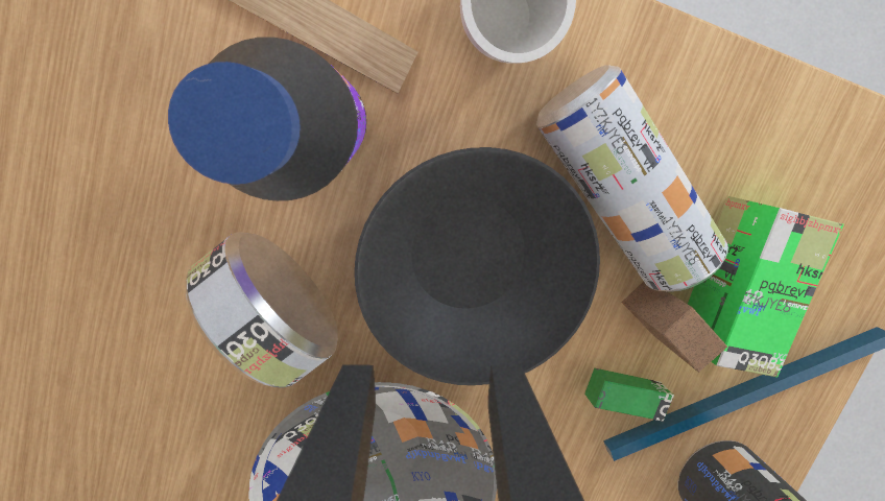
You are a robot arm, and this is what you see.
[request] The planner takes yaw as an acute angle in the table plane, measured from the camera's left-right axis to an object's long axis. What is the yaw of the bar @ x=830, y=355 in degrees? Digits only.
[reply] 22
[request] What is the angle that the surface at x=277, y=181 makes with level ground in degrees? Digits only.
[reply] 67
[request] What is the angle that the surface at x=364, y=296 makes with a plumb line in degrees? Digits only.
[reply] 20
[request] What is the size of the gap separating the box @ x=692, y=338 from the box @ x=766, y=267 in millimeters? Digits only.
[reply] 4
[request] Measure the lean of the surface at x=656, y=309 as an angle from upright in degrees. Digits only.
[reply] 0
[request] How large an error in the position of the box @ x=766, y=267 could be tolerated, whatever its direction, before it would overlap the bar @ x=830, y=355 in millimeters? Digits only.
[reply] 35
